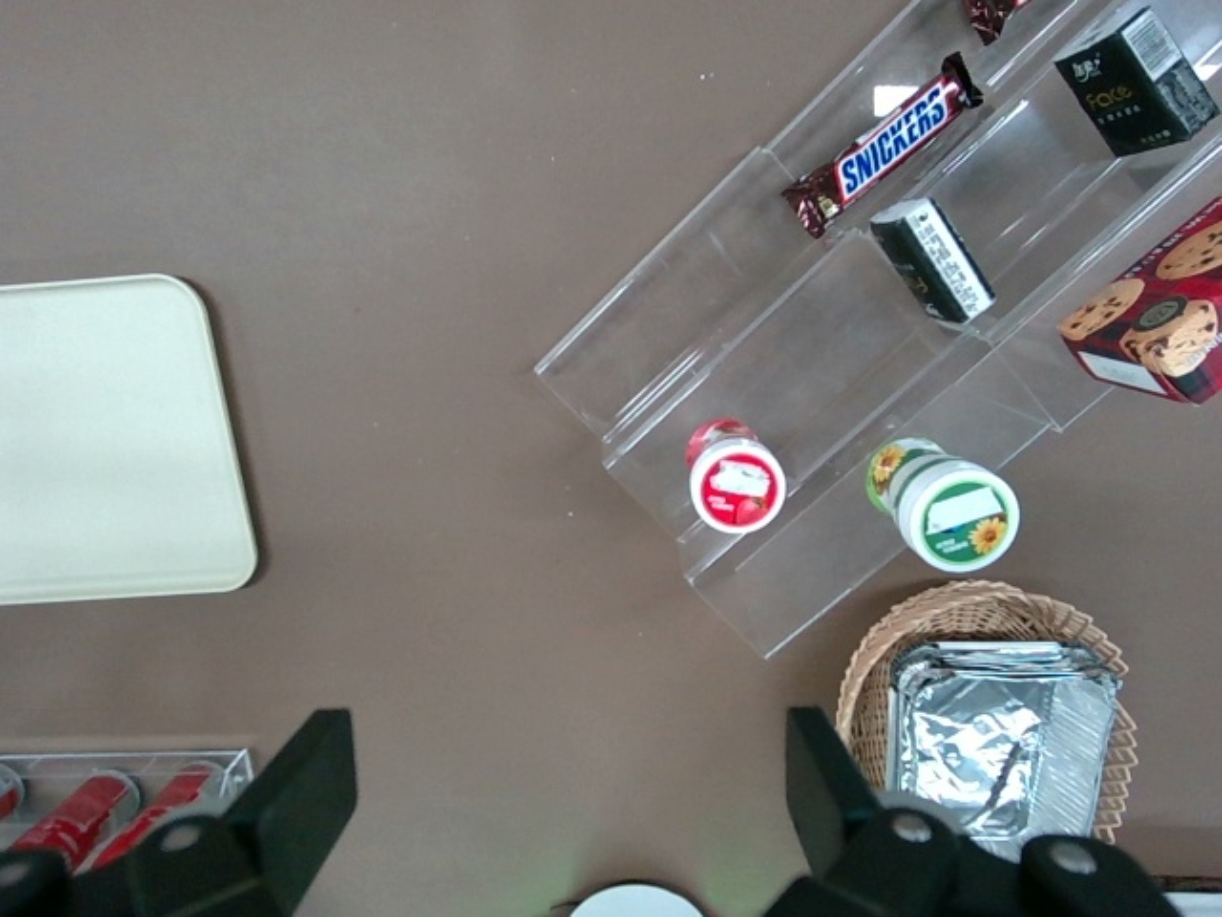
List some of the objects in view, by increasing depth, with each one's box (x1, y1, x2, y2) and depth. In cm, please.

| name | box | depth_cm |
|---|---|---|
| white tub with green label | [867, 437, 1020, 573] | 35.4 |
| white round object | [689, 437, 787, 535] | 38.4 |
| small black box | [871, 199, 995, 323] | 41.4 |
| chocolate candy bar | [783, 53, 981, 239] | 48.5 |
| clear plastic bin | [537, 0, 1222, 655] | 56.5 |
| wicker basket | [836, 581, 1136, 842] | 61.0 |

